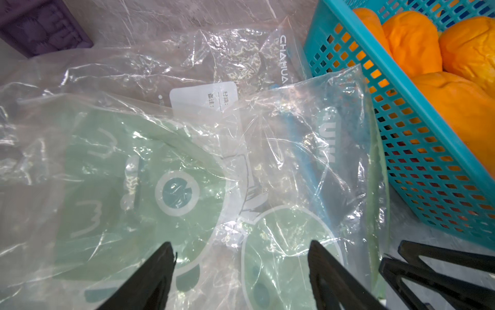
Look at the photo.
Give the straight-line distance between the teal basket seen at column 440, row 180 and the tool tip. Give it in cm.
21.6

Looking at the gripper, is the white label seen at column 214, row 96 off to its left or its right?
left

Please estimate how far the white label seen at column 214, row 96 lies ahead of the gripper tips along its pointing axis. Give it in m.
0.134

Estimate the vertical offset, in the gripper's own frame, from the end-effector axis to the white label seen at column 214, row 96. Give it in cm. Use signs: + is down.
-5.3

